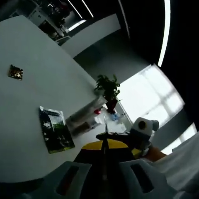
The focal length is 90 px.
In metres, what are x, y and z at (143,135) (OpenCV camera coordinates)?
(0.135, 0.111, 0.228)

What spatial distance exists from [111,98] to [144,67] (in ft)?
7.13

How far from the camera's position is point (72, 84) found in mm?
637

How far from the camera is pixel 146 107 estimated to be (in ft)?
7.26

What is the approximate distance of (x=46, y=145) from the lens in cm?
19.3

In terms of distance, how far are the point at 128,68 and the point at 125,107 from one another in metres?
1.31

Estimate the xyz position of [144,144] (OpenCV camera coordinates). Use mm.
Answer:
(143, 144, 226)

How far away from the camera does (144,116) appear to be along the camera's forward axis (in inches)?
86.42

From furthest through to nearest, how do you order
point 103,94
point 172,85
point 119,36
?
point 119,36
point 172,85
point 103,94

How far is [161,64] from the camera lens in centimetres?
186.4

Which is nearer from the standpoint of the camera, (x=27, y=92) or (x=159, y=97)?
(x=27, y=92)

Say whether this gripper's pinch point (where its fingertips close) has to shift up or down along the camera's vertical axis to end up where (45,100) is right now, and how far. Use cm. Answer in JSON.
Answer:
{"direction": "up", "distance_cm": 4.6}

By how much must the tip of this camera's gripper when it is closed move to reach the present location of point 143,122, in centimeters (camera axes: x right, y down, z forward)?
(13.6, 2.3, 11.8)

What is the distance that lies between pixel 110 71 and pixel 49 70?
2636mm

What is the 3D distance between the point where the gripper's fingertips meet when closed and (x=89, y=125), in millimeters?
196

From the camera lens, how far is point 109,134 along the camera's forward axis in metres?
0.25

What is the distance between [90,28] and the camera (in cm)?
208.9

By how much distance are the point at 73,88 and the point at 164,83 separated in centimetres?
269.7

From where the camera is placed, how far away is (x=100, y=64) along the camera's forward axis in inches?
119.58

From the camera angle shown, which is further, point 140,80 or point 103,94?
point 140,80

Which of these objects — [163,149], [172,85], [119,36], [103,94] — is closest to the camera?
[103,94]

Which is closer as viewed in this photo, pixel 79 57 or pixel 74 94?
pixel 74 94

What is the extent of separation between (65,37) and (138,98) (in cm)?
242.3

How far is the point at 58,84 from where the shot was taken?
1.501ft

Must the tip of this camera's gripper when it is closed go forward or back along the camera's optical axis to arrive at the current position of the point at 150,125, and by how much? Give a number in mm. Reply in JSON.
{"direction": "forward", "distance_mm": 102}

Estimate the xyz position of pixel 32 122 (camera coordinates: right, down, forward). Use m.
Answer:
(-0.196, 0.068, 0.194)

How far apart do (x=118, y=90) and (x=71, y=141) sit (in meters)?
1.11
